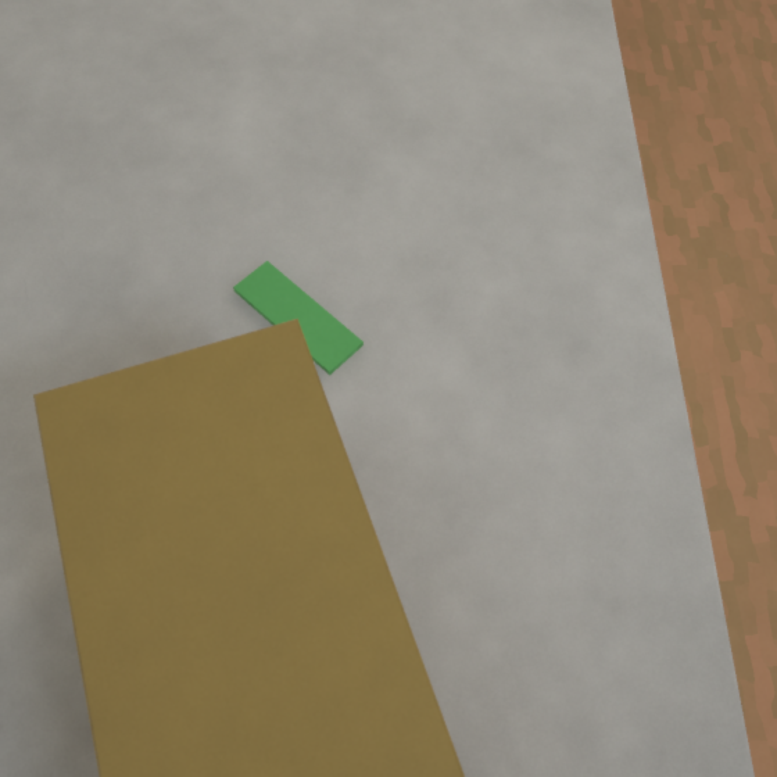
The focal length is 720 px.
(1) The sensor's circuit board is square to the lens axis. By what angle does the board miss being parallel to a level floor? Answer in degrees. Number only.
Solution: 26
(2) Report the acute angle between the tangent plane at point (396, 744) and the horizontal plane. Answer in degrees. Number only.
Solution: 0
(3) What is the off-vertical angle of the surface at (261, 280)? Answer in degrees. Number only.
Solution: 90
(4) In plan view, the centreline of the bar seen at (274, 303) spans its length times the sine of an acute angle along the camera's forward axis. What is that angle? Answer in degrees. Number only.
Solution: 43
